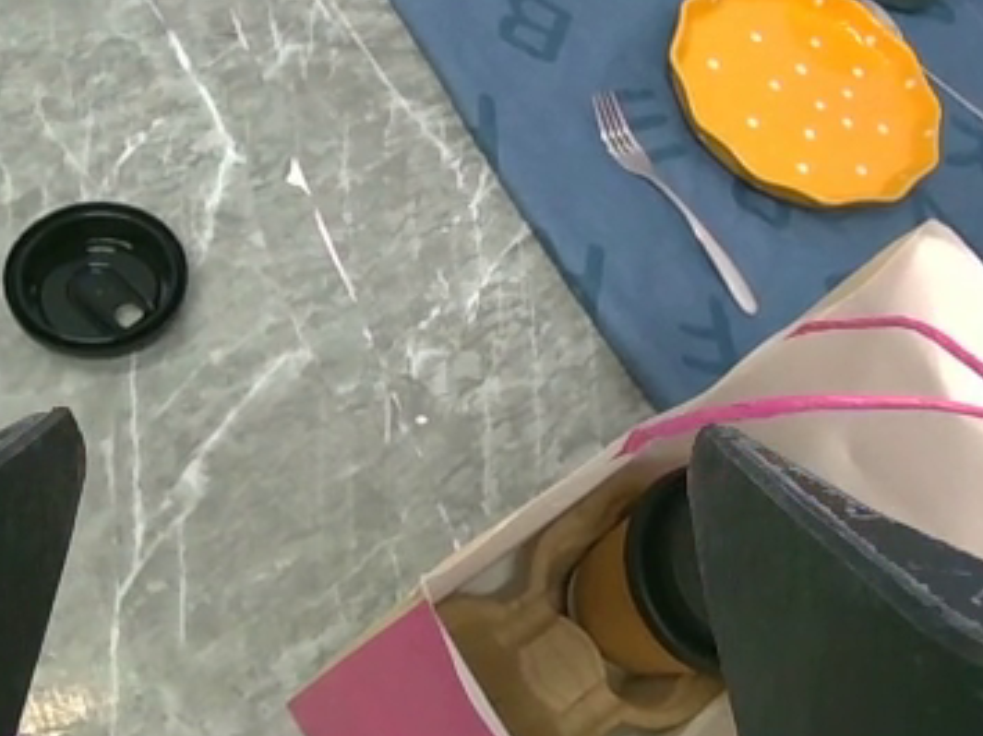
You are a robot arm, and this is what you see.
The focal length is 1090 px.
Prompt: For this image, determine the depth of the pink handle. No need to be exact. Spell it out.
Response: Thirty-five centimetres

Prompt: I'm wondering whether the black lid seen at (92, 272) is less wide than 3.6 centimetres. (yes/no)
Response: No

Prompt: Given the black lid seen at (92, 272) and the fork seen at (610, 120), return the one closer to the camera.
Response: The black lid

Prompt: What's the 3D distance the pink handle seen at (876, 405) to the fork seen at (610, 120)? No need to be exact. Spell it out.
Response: Thirty-seven centimetres

